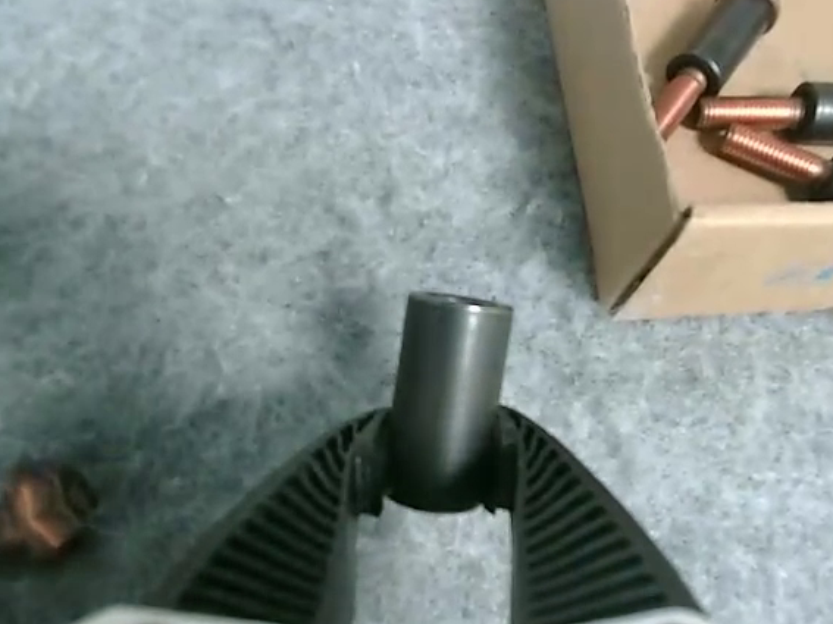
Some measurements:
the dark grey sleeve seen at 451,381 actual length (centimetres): 3.8
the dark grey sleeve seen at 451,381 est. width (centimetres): 1.9
